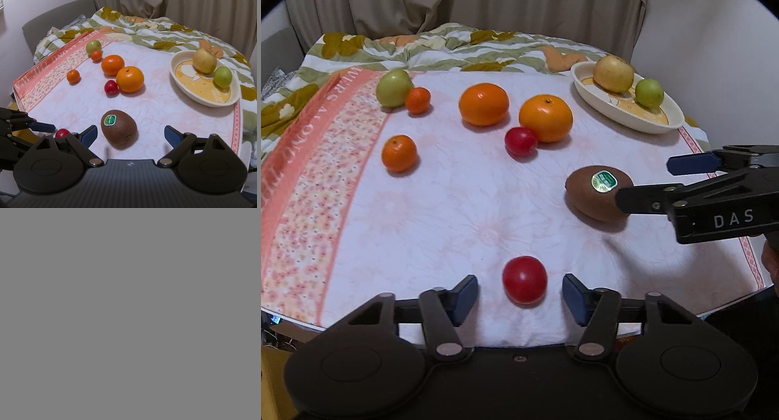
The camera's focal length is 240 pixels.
Farther one, the spot at [375, 142] or the small red fruit at pixel [525, 280]? Use a full sentence.
Answer: Measured from the camera, the farther of the spot at [375, 142] and the small red fruit at pixel [525, 280] is the spot at [375, 142].
Quick check: how far is the small red fruit at pixel [525, 280] from the spot at [523, 131]? Use a full sentence.
Answer: The 3D distance between the small red fruit at pixel [525, 280] and the spot at [523, 131] comes to 15.0cm.
how far away is the spot at [480, 185] from the camera in this shot
Use a full sentence.
Answer: Along the camera's viewing axis, the spot at [480, 185] is 21.8cm out.
is the spot at [518, 82] behind the spot at [639, 208] depth-wise
(Y/N)
Answer: Y
What's the camera's distance to the spot at [456, 305]? Use a full sentence.
Answer: The distance from the camera to the spot at [456, 305] comes out to 11.1cm.
Where along the depth axis is the spot at [523, 131], counting from the camera? Use a full sentence.
Answer: The spot at [523, 131] lies at roughly 22.7cm from the camera.
Depth estimate for the spot at [618, 394], please. Use a full sentence.
Answer: From the viewpoint of this photo, the spot at [618, 394] is 4.3cm away.
How far off is the spot at [639, 208] from the spot at [618, 394]? Use a full sentence.
Answer: The spot at [639, 208] lies at a distance from the spot at [618, 394] of about 12.3cm.
